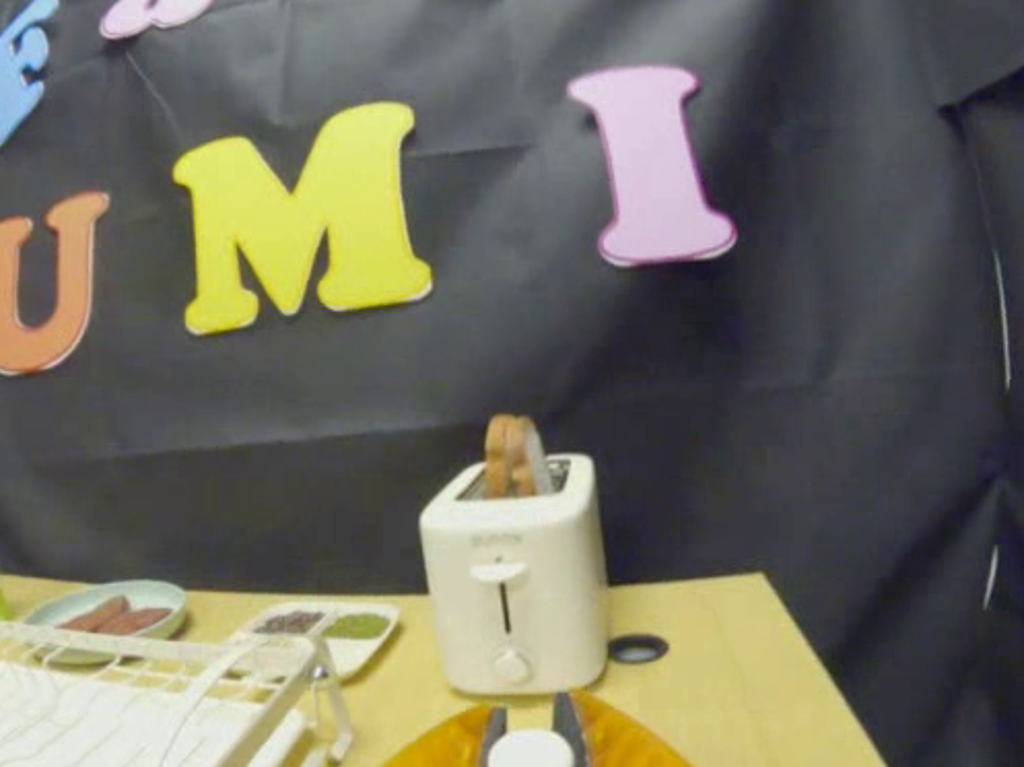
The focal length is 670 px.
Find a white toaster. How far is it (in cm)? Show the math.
Location: (509, 545)
Opposite edges: (428, 587), (605, 567)
Size in the image = √((605 − 428)² + (587 − 567)²) = 178 px
Actual size ≈ 12.6 cm
Distance = focal length × actual size ÷ size in the image = 670 × 12.6 ÷ 178 = 47.4 cm
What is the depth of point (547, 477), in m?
0.547
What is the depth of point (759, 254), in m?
0.720
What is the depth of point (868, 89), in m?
0.650
